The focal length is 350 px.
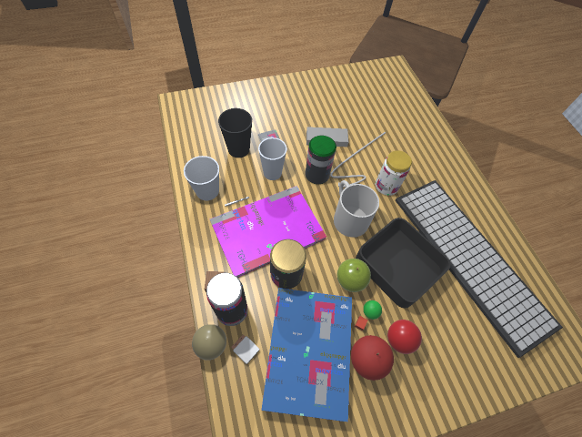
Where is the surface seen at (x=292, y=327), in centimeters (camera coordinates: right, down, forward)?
(0.3, 22.3, 72.4)

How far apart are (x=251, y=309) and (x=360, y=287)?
23.9 cm

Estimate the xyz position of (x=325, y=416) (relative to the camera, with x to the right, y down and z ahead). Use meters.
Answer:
(0.063, 0.363, 0.648)

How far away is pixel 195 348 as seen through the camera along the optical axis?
672 mm

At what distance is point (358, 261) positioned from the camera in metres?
0.764

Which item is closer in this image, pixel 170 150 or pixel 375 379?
pixel 375 379

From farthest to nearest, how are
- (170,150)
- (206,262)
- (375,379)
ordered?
(170,150) > (206,262) > (375,379)

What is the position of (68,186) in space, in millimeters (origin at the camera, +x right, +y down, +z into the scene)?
(-1056, -153, 1678)

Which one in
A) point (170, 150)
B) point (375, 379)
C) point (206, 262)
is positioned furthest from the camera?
point (170, 150)

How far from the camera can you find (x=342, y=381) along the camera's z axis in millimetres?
679

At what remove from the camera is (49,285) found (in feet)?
4.738

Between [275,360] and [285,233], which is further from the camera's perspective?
[285,233]

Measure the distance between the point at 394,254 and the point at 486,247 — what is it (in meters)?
0.225

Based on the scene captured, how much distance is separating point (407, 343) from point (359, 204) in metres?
0.345

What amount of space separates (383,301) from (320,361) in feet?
0.654

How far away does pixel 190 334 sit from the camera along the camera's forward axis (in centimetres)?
137.6

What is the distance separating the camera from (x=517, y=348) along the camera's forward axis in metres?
0.738

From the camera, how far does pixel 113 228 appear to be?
1.583 m

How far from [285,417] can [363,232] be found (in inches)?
17.00

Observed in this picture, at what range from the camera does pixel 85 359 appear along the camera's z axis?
4.319 ft

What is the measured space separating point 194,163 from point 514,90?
215.7 cm

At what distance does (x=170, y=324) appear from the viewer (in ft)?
4.563
